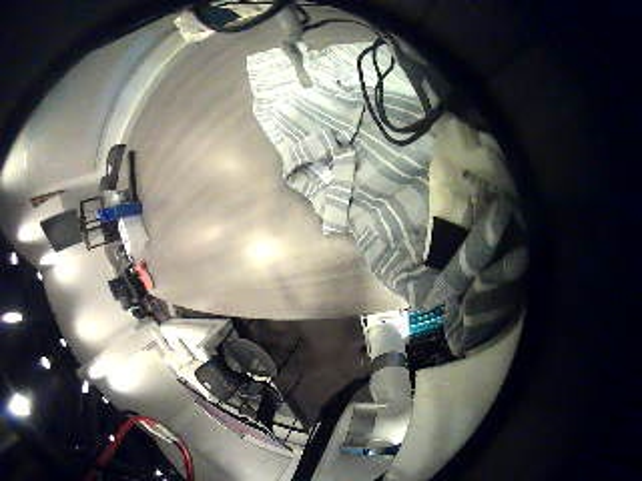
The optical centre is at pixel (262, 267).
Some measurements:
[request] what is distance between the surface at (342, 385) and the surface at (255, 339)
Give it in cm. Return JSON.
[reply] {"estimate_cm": 128}
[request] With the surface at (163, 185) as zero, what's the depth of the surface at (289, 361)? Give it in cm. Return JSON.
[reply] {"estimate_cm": 121}
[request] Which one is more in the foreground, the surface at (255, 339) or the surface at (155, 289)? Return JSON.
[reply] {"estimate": "surface at (155, 289)"}
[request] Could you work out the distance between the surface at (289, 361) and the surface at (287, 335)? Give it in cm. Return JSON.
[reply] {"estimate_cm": 47}
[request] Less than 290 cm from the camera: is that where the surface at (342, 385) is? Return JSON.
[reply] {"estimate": true}
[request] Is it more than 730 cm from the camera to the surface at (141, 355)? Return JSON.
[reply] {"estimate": false}
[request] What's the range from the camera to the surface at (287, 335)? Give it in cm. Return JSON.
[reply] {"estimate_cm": 153}
